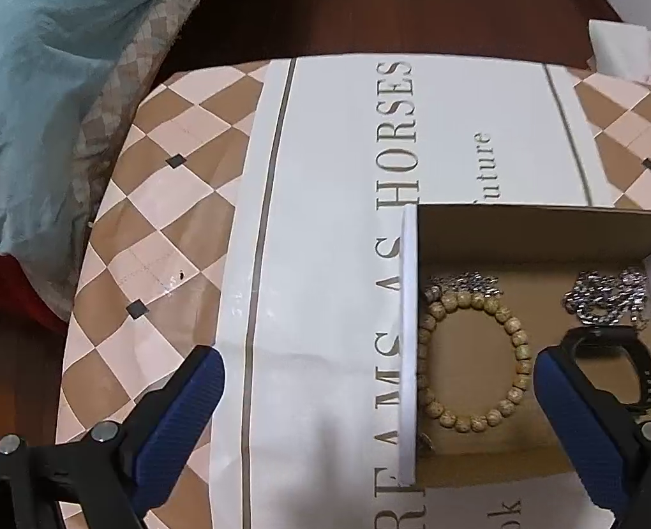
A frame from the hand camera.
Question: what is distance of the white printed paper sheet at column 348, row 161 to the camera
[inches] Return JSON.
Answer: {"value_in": 10.4}

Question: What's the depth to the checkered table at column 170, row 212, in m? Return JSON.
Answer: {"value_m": 0.271}

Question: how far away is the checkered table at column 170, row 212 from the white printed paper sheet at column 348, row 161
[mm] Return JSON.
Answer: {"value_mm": 135}

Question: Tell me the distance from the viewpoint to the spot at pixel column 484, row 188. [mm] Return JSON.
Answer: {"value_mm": 243}

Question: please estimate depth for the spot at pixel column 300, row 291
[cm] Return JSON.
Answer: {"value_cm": 23.6}

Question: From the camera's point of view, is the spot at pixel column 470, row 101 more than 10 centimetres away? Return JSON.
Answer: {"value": true}

